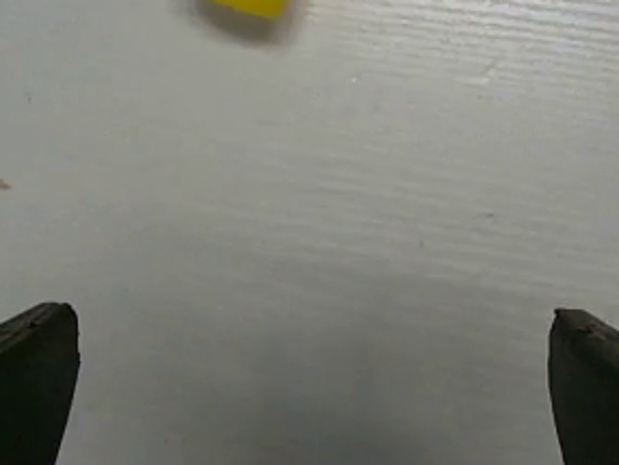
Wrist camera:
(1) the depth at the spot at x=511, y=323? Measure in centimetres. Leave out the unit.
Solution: 26.3
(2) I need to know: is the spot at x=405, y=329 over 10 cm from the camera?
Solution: Yes
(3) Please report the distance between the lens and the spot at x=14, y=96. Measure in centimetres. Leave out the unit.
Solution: 27.7
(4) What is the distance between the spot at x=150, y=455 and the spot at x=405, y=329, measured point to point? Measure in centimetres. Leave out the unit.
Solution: 9.6
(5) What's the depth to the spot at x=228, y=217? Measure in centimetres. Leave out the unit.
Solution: 27.2
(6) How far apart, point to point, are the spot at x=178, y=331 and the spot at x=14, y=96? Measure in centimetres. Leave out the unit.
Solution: 9.3
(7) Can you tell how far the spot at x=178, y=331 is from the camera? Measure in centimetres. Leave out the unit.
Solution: 27.9
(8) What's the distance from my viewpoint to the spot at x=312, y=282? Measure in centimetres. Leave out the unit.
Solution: 27.1
